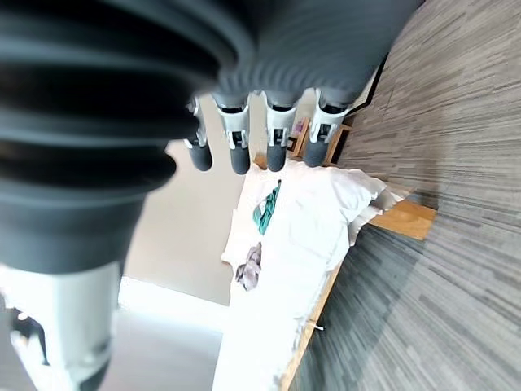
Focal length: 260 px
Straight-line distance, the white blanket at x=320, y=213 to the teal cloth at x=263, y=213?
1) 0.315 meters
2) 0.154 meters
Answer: 1
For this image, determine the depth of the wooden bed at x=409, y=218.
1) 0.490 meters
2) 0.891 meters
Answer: 2
